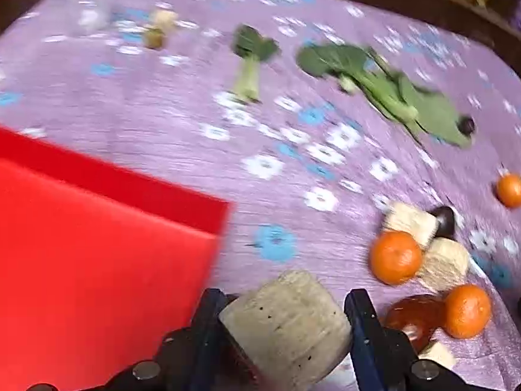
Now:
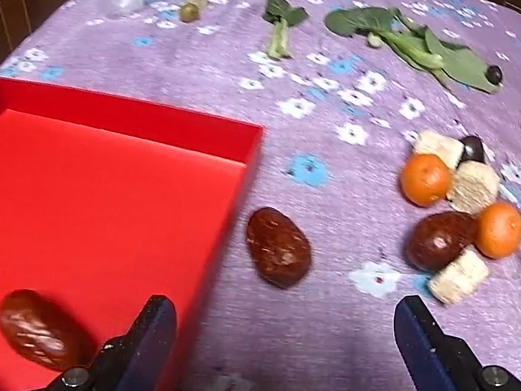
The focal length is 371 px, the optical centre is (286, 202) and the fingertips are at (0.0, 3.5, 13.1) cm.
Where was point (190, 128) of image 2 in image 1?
[149, 193]
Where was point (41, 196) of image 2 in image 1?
out of view
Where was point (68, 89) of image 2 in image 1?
[20, 135]
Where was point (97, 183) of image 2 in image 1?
[49, 249]
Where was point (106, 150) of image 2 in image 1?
[59, 208]
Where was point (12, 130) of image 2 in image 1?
out of view
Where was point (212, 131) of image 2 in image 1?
[173, 199]
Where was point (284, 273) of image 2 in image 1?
[249, 365]
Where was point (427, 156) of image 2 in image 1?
[399, 234]
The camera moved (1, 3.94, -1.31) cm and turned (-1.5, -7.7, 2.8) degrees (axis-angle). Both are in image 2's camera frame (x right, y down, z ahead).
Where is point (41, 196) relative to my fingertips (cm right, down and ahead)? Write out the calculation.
Same point in image 1: out of view, so can't triangulate
Depth by eye ≈ 19.7 cm
Right of the camera ≈ -15.4 cm
Down from the camera ≈ -0.4 cm
From the fingertips = (right, down, depth) - fingertips = (-15.4, -0.4, 19.7) - (0.0, 3.5, 13.1) = (-15.4, -3.9, 6.6) cm
Between the fingers? no
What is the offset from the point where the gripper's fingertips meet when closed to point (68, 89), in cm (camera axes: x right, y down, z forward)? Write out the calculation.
Same point in image 1: (20, 135)
Lens distortion: too large to triangulate
Depth by eye ≈ 21.8 cm
Right of the camera ≈ -15.1 cm
Down from the camera ≈ -7.9 cm
From the fingertips = (right, down, depth) - fingertips = (-15.1, -7.9, 21.8) - (0.0, 3.5, 13.1) = (-15.1, -11.4, 8.7) cm
Between the fingers? no
